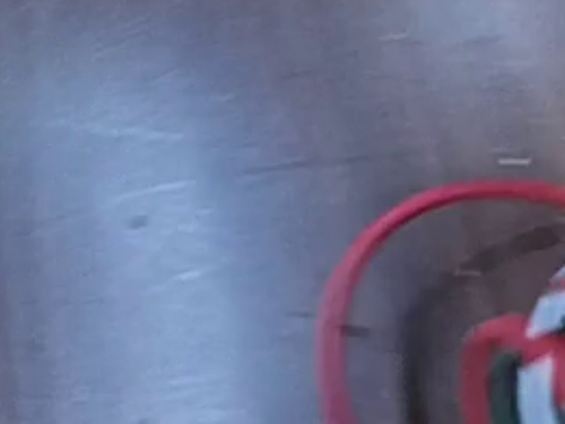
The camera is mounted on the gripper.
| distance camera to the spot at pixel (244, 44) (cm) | 15.8 |
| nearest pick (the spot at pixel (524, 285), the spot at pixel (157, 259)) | spot at pixel (524, 285) |
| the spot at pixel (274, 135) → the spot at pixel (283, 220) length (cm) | 1.8 |
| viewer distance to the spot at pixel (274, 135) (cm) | 15.1 |
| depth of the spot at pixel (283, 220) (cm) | 14.6 |
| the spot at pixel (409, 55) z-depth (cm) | 14.4 |
